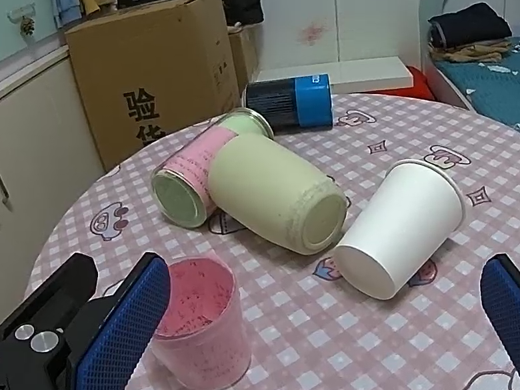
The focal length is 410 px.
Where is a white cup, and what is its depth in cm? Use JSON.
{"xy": [400, 229], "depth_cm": 26.7}
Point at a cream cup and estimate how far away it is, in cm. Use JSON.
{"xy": [277, 203], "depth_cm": 30.4}
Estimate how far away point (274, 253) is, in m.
0.336
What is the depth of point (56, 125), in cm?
101.8
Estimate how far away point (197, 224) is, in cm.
36.8
